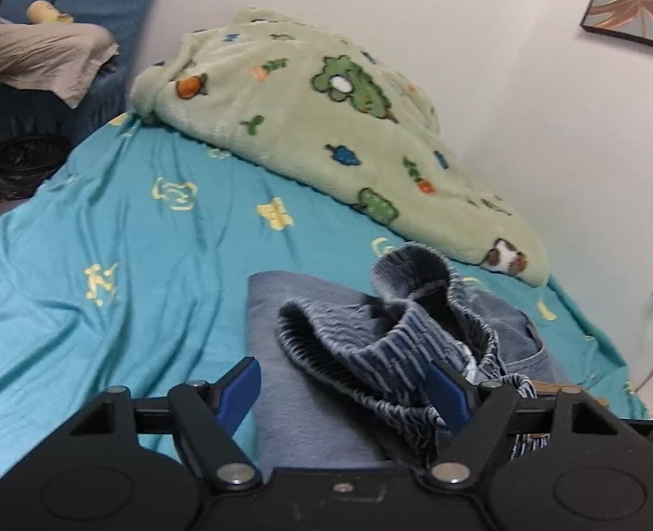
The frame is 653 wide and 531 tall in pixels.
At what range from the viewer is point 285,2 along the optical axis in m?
0.904

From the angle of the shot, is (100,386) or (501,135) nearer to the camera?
(100,386)

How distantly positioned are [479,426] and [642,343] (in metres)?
0.784

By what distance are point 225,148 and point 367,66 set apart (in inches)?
15.48

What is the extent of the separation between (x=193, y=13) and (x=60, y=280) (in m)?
1.032

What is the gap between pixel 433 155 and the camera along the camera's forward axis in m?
0.707

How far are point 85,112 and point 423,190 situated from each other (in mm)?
764

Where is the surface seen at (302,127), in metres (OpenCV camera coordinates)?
(-0.041, -0.225, 0.569)

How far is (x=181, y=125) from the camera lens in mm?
535

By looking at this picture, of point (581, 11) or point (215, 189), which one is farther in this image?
point (581, 11)

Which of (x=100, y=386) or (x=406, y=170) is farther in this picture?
(x=406, y=170)

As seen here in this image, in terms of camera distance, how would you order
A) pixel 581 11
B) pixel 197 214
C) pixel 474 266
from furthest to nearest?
1. pixel 581 11
2. pixel 474 266
3. pixel 197 214

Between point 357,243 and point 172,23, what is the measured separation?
0.979 meters

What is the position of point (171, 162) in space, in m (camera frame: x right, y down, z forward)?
(-0.220, -0.147, 0.473)

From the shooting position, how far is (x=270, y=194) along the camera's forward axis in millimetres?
496

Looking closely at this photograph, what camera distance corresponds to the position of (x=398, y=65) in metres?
1.070

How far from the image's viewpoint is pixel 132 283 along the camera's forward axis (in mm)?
270

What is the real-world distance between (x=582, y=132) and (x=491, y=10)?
0.584 metres

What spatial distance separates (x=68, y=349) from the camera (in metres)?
0.197

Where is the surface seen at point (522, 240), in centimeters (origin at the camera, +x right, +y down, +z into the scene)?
(38.6, -5.4, 64.7)

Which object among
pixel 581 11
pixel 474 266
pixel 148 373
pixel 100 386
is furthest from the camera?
pixel 581 11

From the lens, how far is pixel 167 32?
0.890m

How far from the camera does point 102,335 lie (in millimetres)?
219
